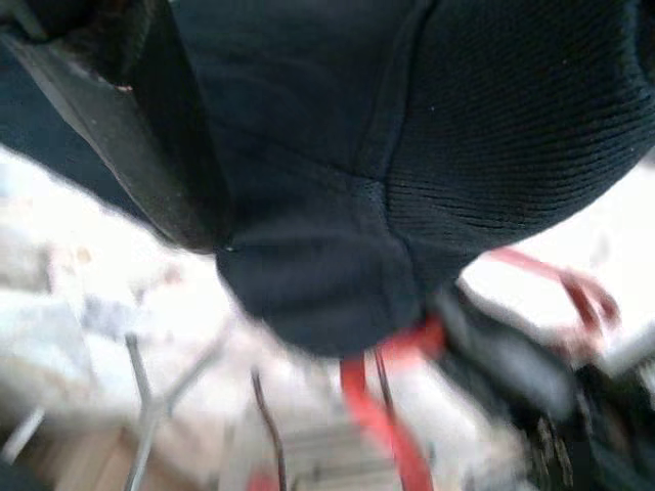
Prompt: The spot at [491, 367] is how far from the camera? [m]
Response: 0.177

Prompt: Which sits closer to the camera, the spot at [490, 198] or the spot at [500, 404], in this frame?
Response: spot at [490, 198]

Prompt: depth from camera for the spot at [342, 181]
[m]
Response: 0.095

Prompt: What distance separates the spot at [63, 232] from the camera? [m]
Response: 1.018

